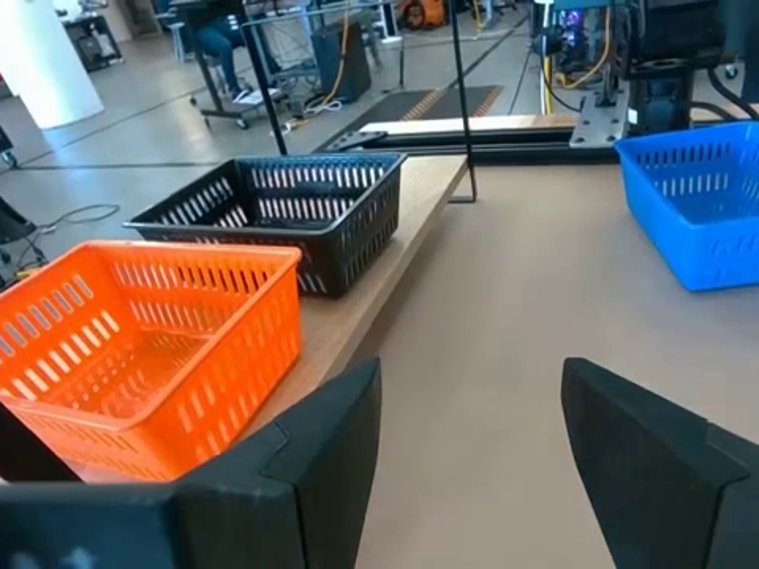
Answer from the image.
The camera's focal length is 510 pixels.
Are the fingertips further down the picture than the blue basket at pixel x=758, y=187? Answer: yes
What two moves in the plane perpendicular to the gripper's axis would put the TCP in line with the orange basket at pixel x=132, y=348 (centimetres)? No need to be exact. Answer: 19 to the left; 9 down
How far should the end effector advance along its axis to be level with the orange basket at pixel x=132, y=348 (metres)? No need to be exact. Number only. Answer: 0.18
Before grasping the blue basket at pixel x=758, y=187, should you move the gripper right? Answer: yes
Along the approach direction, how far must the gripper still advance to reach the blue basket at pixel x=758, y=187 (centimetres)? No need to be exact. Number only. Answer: 29
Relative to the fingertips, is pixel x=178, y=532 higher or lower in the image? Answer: lower
